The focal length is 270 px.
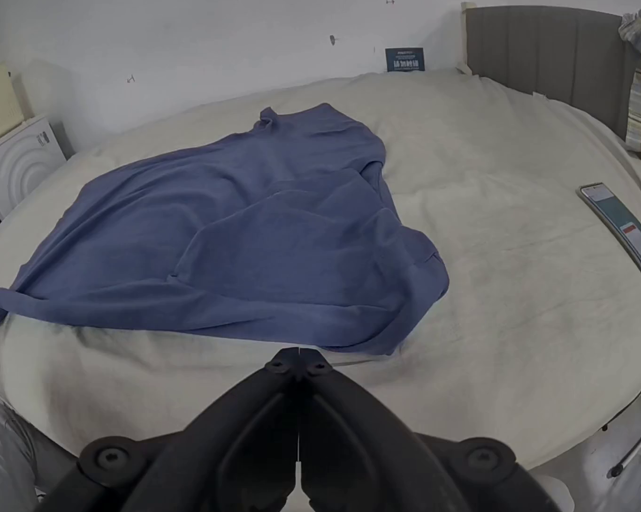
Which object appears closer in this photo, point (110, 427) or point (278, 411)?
point (278, 411)

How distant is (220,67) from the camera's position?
90.5 cm

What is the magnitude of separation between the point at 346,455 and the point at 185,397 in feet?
0.481

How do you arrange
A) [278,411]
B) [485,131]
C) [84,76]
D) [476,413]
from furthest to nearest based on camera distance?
[84,76] → [485,131] → [476,413] → [278,411]

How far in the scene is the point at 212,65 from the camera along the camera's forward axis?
89.6 cm

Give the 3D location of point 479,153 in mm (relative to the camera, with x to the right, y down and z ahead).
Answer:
(232, -141, 324)

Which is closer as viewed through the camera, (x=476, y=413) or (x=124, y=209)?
(x=476, y=413)

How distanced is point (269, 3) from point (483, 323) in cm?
123.7

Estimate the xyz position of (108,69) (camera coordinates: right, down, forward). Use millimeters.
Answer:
(-1042, -915, 804)

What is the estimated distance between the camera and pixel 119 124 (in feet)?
3.368

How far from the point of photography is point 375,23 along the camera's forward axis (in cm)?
80.4

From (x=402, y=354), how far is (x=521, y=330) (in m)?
0.094

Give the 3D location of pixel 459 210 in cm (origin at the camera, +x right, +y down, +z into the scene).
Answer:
(14.5, -4.4, 25.1)

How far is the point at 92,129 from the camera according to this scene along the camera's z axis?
1014 mm

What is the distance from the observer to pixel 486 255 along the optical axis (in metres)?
0.208

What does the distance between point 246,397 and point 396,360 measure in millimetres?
119

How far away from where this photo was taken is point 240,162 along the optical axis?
1.232 ft

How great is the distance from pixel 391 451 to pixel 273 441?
42 mm

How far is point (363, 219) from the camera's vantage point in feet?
0.795

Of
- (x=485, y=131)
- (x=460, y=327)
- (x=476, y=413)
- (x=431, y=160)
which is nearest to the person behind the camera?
(x=476, y=413)

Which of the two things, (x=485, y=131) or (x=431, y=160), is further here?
(x=485, y=131)

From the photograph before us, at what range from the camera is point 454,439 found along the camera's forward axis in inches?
4.91

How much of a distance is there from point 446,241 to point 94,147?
4.790ft
